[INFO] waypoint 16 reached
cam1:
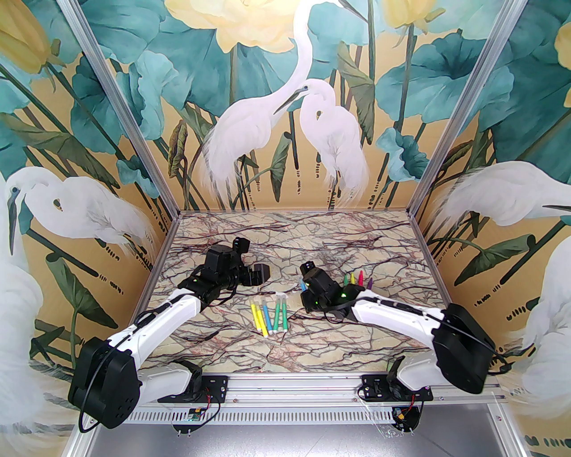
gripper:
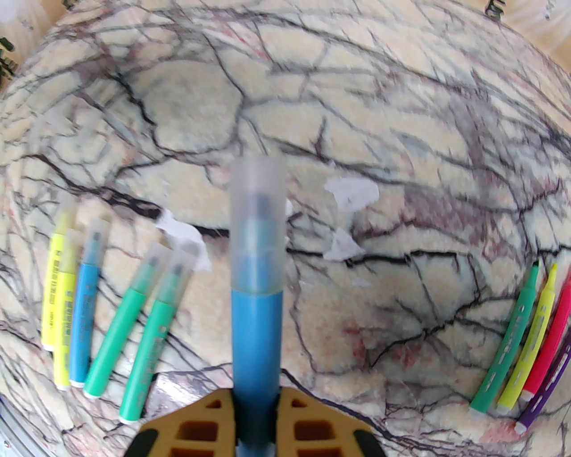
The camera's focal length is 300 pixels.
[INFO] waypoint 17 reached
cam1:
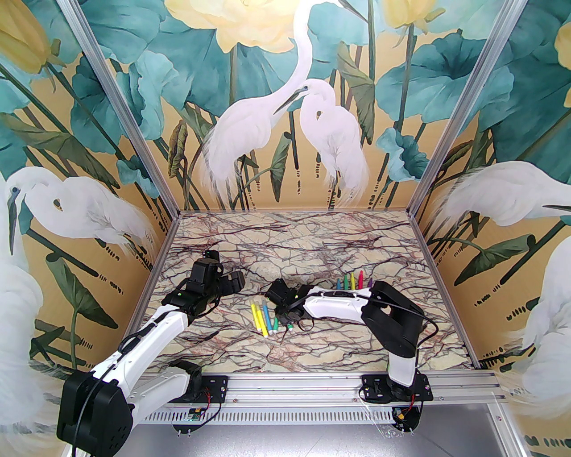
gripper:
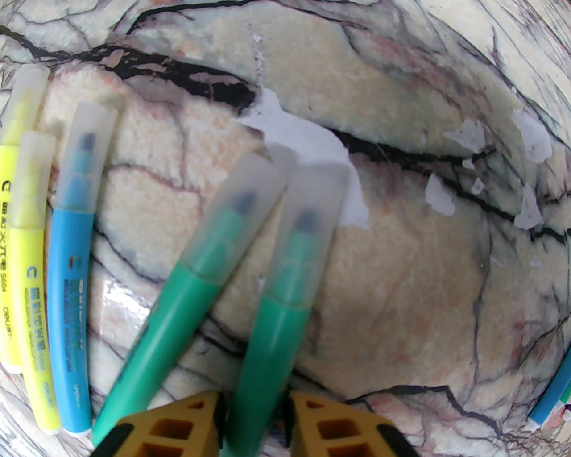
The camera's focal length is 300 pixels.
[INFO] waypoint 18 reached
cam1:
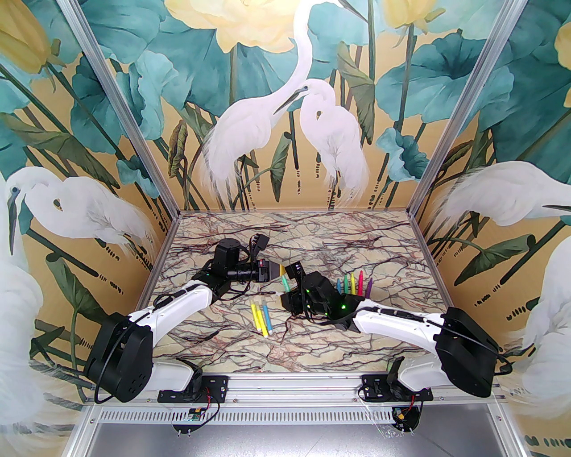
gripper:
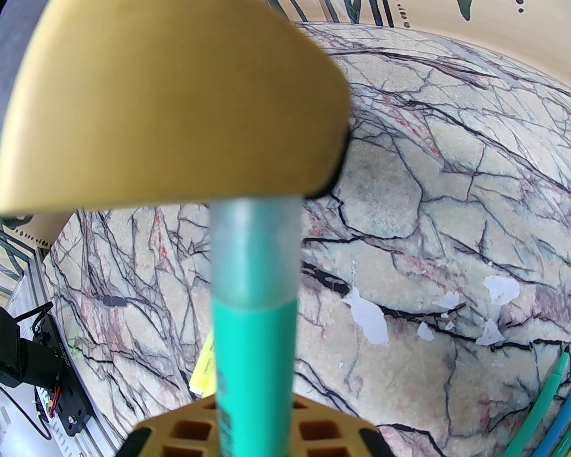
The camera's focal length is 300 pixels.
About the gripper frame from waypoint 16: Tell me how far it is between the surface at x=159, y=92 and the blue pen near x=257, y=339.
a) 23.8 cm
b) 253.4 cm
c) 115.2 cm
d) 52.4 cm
a)
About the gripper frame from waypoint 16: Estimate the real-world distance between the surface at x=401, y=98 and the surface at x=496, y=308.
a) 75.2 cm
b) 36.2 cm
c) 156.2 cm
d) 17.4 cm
d)
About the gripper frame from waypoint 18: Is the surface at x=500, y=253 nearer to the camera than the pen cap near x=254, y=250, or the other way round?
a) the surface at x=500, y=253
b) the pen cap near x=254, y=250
b)
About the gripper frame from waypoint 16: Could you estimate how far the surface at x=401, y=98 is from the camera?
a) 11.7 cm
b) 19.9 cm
b)
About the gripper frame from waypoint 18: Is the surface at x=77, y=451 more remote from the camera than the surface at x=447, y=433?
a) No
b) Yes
b)
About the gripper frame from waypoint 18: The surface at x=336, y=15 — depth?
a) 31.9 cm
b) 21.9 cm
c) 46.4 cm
c)
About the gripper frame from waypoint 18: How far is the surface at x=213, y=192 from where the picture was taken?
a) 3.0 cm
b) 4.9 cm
a)
